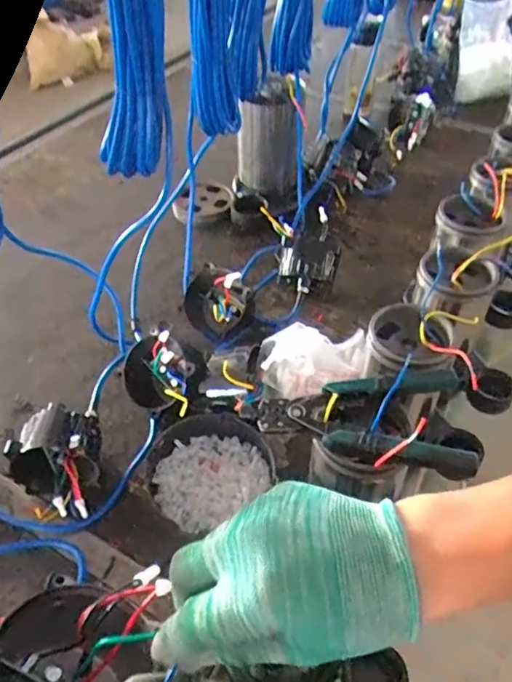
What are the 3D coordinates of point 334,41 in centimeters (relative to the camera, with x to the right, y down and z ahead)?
(21.7, -83.1, 151.9)

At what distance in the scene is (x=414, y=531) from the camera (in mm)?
291

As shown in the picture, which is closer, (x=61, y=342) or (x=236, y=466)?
(x=236, y=466)

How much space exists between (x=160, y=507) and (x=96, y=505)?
7.5 centimetres

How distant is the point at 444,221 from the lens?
0.69m

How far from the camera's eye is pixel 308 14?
74.0 cm

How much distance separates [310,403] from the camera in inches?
19.43

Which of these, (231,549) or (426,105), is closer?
(231,549)

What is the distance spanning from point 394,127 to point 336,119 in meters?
0.16

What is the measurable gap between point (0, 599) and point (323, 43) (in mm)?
1553

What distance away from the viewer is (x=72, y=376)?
755 mm

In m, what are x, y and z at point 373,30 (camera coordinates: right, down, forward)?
(0.222, -0.586, 1.035)

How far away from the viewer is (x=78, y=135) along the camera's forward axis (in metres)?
1.27

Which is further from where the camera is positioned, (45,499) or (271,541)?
(45,499)

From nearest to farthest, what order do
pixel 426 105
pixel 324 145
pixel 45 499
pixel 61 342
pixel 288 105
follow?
pixel 45 499
pixel 61 342
pixel 288 105
pixel 324 145
pixel 426 105

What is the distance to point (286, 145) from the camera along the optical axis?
0.93 m

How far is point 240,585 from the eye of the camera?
0.870 ft

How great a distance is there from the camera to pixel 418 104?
1.16 meters

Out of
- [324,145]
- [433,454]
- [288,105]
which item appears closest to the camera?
[433,454]

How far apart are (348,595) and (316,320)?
597mm

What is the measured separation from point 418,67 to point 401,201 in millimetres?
511

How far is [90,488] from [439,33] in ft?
4.82

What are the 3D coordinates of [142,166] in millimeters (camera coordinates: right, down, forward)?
(-120, -184, 579)
